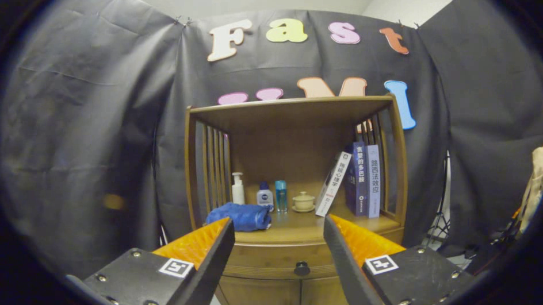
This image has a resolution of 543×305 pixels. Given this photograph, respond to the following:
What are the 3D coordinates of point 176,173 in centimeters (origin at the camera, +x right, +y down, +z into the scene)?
(-42.7, 10.9, 77.2)

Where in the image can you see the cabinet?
(291, 230)

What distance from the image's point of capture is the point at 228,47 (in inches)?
35.61

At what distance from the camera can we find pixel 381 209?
0.490m

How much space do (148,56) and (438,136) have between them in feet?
5.438

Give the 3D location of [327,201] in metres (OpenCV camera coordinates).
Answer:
(0.179, 0.184, 0.569)

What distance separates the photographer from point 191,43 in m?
0.889

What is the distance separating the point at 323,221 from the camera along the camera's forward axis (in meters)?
0.526

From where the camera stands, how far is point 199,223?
446 millimetres

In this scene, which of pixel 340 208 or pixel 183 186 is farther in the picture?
pixel 183 186

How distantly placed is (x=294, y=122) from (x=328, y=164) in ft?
0.850

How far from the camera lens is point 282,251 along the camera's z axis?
393 mm

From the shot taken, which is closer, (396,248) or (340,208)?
(396,248)

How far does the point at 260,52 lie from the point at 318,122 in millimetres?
601

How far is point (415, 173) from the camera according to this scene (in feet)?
2.495

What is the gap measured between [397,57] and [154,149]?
1.491 meters

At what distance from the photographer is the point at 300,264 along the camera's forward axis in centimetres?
37.2

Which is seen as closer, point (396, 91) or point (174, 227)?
point (174, 227)
